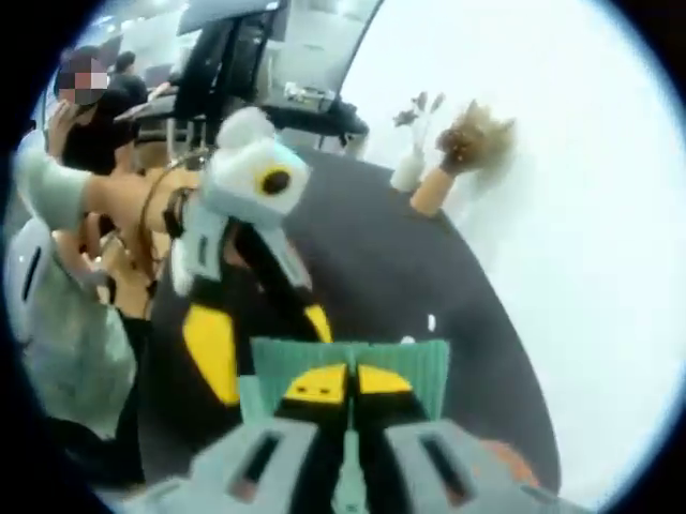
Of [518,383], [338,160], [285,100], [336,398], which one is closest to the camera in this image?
[336,398]

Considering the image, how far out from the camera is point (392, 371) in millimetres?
109

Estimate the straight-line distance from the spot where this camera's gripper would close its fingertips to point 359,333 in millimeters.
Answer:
165

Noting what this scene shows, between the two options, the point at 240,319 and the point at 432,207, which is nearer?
the point at 240,319

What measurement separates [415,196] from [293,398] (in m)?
0.606

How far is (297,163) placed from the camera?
0.491ft

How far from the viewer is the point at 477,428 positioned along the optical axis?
223 mm

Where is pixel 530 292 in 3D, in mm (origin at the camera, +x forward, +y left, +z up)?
(398, -410, -82)

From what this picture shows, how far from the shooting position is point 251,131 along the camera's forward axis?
13.2cm

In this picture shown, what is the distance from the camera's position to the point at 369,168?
69.7 cm

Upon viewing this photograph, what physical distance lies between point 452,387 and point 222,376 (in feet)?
1.006

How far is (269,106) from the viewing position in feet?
3.278

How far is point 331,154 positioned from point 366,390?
2.340 feet

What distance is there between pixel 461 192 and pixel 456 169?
14.2cm

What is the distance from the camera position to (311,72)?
1646 millimetres

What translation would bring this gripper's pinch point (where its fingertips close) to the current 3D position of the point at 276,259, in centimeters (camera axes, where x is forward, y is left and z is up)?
(4.8, 7.4, 5.4)

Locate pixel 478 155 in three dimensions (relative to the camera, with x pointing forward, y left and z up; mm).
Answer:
(449, -308, 251)

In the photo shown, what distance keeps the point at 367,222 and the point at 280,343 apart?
382 millimetres

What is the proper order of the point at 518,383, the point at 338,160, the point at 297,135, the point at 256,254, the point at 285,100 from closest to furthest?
the point at 256,254
the point at 518,383
the point at 338,160
the point at 285,100
the point at 297,135

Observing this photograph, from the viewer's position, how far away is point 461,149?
446mm

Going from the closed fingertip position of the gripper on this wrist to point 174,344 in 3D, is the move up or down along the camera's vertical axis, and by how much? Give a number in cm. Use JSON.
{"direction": "down", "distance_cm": 4.4}

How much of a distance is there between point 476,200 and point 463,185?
0.073 m

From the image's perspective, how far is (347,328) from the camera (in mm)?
286

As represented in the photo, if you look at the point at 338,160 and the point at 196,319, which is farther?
the point at 338,160

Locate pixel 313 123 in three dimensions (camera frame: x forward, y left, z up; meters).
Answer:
(1.144, 0.232, 0.792)

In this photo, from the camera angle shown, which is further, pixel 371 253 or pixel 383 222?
pixel 383 222

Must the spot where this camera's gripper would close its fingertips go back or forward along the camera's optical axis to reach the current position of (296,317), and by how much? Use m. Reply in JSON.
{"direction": "forward", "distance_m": 0.044}
